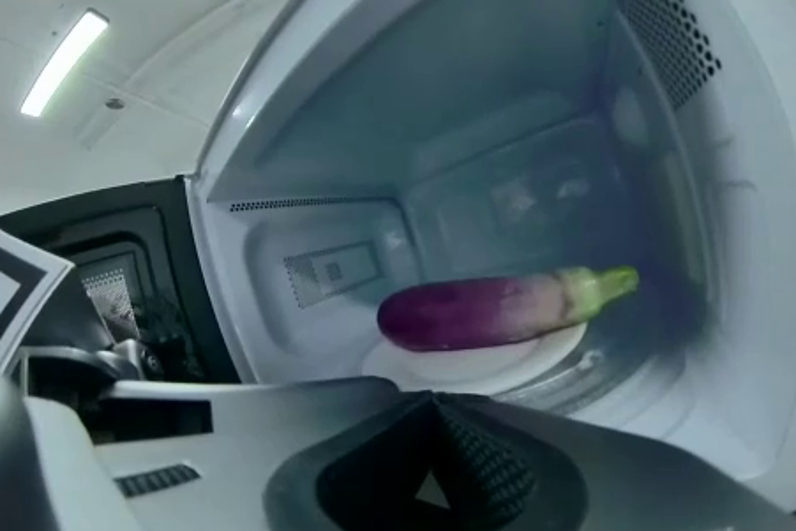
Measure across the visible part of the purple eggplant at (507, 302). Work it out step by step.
Real span: about 3.9 cm
Edge pixels: (505, 277), (512, 344)
Span in the image = sqrt((512 - 505)^2 + (344 - 277)^2) = 67 px
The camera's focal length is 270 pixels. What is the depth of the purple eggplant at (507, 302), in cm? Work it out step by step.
Depth = focal length * real span / span in the image = 270 * 3.9 / 67 = 15.7 cm
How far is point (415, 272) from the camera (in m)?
0.391
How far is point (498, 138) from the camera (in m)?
0.277
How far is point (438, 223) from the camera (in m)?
0.379
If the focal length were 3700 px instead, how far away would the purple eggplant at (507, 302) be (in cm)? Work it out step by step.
Depth = focal length * real span / span in the image = 3700 * 3.9 / 67 = 215.4 cm
